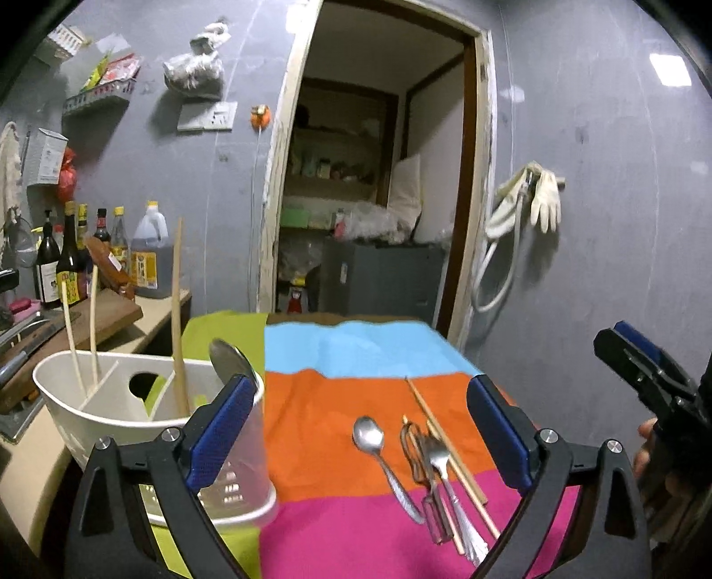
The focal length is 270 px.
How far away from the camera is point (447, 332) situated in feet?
3.485

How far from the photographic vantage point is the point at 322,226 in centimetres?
194.8

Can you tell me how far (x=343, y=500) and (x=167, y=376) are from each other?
0.578ft

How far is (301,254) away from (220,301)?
4.279 feet

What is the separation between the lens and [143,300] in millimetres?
548

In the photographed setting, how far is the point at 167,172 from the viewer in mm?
565

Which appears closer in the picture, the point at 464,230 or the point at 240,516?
the point at 240,516

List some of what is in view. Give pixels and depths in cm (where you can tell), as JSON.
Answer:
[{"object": "white divided holder", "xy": [80, 392]}, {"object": "cutting board", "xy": [107, 311]}, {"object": "metal spoon", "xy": [369, 434], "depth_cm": 27.4}, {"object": "hose", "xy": [517, 236], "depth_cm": 77.0}, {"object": "cloth", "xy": [320, 427], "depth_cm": 27.8}, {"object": "fork", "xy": [438, 454], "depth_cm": 24.1}]

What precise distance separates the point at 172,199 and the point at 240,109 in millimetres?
315

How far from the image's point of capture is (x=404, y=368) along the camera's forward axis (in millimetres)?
415

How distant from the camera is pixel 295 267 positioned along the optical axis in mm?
2003

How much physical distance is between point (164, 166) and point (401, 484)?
87.0 cm

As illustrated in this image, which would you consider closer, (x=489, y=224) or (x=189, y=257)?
(x=189, y=257)

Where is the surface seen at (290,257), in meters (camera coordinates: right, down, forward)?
(-0.497, -0.320, 1.979)

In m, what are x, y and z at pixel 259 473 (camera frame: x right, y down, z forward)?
(-0.066, 0.116, 0.148)

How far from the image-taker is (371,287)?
124.5 cm

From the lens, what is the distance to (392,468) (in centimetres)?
23.5

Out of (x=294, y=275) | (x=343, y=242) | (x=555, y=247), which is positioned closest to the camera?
(x=555, y=247)
